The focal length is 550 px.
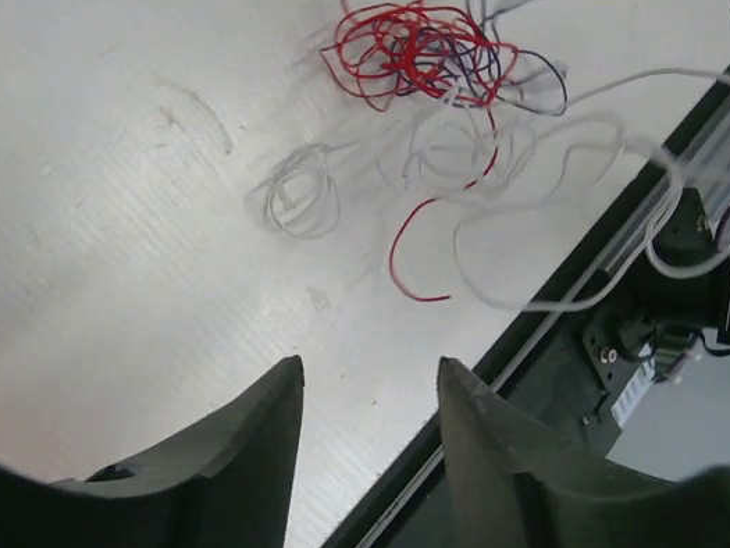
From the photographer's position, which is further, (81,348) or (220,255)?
(220,255)

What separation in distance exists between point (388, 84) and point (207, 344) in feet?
0.58

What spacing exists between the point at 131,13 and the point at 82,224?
0.10 metres

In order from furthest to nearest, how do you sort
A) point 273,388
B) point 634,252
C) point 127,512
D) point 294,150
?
point 634,252
point 294,150
point 273,388
point 127,512

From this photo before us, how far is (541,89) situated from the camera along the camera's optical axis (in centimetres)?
38.9

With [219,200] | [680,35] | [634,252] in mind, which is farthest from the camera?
[680,35]

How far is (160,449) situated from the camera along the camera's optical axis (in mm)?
84

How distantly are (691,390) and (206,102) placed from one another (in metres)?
0.51

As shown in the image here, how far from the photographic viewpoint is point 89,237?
0.24 meters

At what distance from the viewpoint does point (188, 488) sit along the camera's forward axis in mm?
63

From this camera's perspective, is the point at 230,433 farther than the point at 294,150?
No

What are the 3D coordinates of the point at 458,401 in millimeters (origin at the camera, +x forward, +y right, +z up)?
(117, 20, -28)

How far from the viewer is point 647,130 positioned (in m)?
0.46

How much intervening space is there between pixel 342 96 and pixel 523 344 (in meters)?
0.22

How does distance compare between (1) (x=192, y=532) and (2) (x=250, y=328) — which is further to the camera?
(2) (x=250, y=328)

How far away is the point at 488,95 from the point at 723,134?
1.043 ft

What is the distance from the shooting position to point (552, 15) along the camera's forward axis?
391mm

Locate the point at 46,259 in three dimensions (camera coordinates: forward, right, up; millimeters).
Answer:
(234, -136, 6)

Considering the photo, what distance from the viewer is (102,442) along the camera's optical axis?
0.25 m

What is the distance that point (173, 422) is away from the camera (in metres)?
0.27

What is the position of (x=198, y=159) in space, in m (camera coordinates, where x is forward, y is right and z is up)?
(0.266, -0.080, 0.055)

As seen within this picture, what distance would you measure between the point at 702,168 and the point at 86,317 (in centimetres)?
53.2

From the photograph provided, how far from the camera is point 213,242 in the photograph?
27.2 cm
